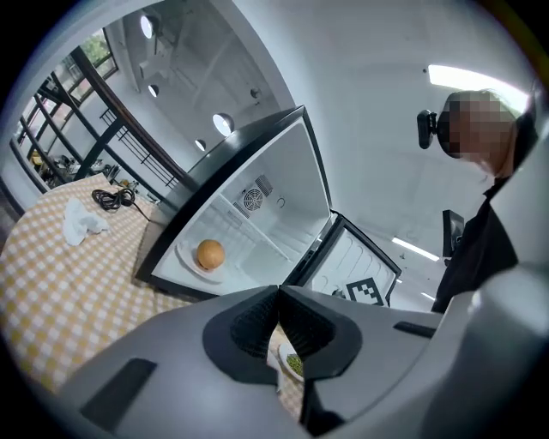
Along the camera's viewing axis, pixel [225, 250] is 49 cm out.
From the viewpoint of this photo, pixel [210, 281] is 28 cm away.
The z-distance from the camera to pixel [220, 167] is 19 cm.
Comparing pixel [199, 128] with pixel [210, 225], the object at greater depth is pixel [199, 128].
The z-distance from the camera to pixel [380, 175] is 243 cm.
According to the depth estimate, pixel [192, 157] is 309 cm from the camera.
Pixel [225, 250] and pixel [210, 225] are 13 cm apart.
